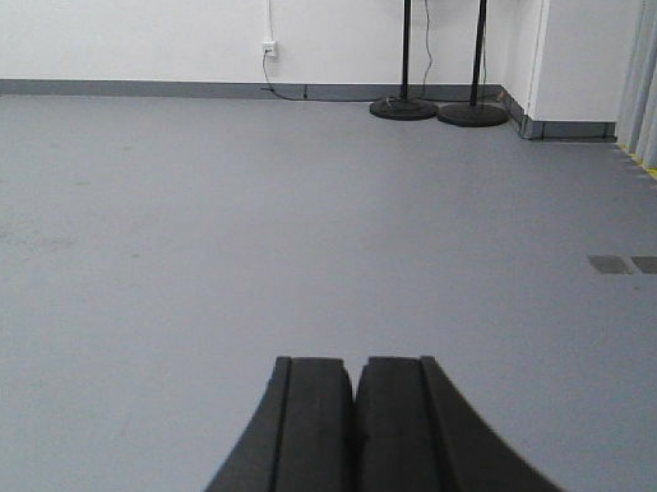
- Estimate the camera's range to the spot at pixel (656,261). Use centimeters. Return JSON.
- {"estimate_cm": 196}
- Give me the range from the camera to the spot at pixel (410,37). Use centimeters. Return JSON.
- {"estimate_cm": 341}
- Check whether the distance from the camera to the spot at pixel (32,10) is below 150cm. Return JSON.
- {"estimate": false}
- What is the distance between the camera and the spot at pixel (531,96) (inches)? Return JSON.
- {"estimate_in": 118}
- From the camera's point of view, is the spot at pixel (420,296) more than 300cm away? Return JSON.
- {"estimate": false}
